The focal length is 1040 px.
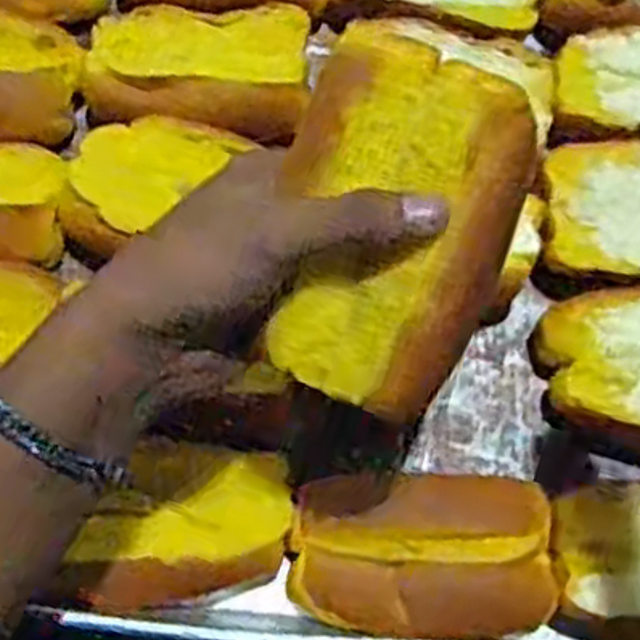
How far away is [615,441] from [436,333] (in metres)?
0.208

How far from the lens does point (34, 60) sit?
0.537 m

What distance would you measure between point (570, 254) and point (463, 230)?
0.196 metres

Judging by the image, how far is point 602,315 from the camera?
19.68 inches

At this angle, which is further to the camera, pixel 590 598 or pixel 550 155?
pixel 550 155

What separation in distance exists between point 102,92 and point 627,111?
0.906 feet

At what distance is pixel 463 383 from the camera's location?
53.3 centimetres

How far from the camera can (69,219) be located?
50.7 cm

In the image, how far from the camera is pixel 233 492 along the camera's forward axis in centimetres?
47.0

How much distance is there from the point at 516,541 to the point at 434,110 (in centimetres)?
21.7

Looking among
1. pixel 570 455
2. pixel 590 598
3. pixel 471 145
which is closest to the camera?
pixel 471 145

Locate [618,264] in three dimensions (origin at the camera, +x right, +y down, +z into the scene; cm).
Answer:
(14.1, -2.7, 50.8)

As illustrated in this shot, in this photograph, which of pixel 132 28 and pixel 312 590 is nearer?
pixel 312 590

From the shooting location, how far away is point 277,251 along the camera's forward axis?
0.326 meters

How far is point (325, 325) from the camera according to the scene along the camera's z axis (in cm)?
34.8

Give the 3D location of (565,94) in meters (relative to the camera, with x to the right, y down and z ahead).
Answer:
(0.125, -0.117, 0.546)

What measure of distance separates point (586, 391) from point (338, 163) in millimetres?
224

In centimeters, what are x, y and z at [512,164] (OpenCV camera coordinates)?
(6.1, -5.0, 33.8)

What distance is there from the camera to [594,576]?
457 millimetres

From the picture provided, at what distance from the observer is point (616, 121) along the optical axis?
54.3 cm

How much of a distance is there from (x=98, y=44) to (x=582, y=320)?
0.292 m

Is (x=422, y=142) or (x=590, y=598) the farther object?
(x=590, y=598)

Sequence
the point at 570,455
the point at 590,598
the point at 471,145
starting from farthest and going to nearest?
the point at 570,455
the point at 590,598
the point at 471,145
